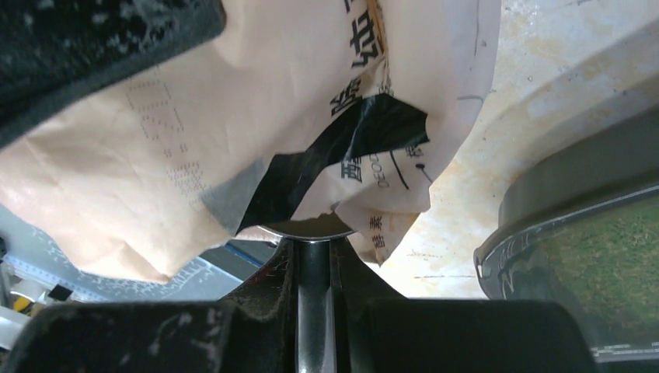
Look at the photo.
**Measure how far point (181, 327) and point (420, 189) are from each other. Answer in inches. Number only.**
3.2

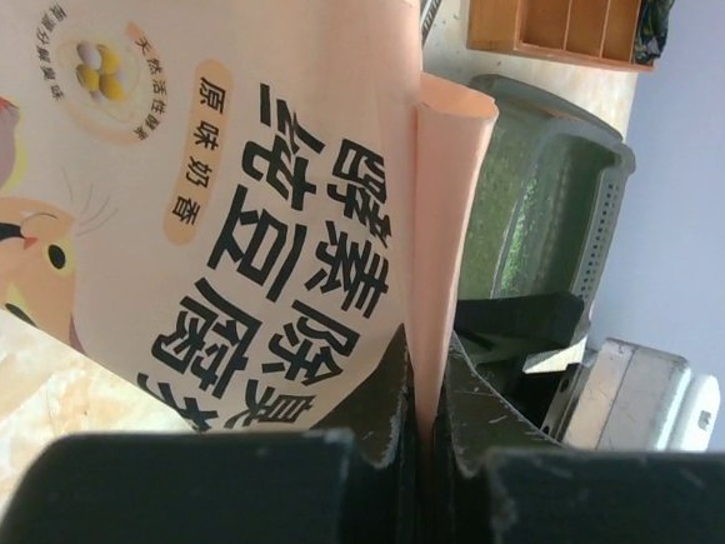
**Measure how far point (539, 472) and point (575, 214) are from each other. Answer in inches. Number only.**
24.6

